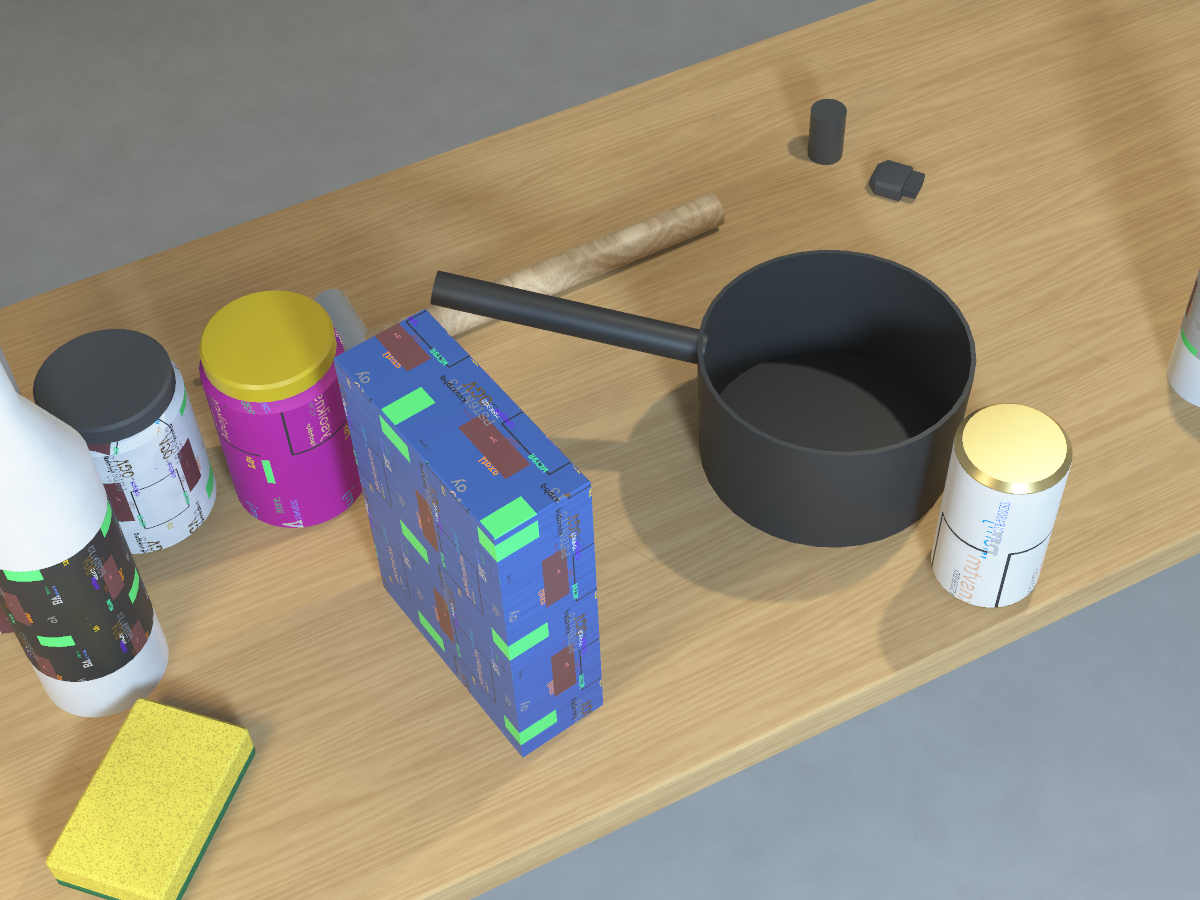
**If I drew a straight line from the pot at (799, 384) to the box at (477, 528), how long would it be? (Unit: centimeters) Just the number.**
38.3

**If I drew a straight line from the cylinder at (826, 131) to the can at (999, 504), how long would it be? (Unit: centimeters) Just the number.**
41.2

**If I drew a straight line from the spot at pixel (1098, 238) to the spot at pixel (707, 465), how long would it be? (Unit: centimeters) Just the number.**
36.0

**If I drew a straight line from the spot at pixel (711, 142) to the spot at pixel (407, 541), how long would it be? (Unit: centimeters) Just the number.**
49.5

